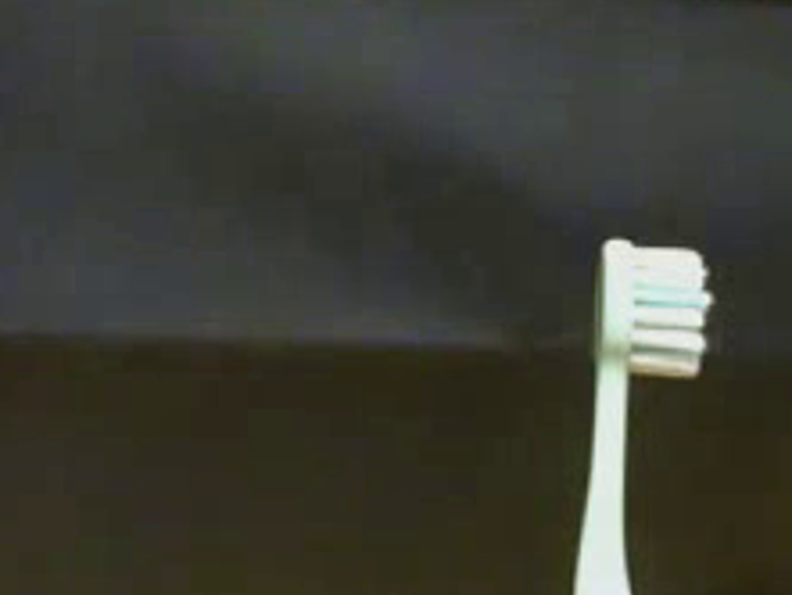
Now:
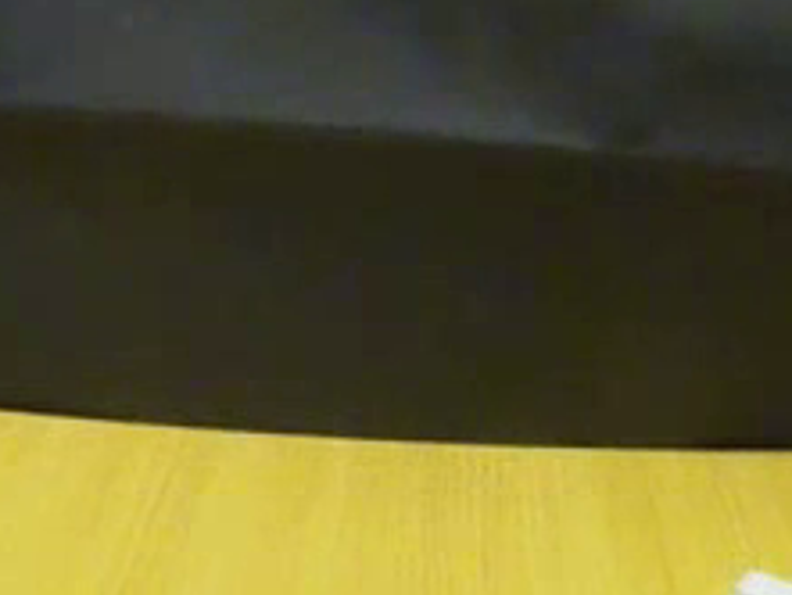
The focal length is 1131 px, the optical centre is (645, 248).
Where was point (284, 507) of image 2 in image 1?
out of view
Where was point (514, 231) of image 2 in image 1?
[437, 422]
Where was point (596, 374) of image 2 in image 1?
[539, 556]
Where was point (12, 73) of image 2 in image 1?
out of view
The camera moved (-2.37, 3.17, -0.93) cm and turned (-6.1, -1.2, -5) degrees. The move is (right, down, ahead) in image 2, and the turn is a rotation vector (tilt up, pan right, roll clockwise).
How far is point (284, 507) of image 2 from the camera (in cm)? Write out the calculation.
Match in image 1: out of view, so can't triangulate
Depth by eye ≈ 40.9 cm
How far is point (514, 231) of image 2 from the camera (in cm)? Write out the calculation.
Match in image 1: (437, 422)
Lens distortion: too large to triangulate
Depth by eye ≈ 44.5 cm
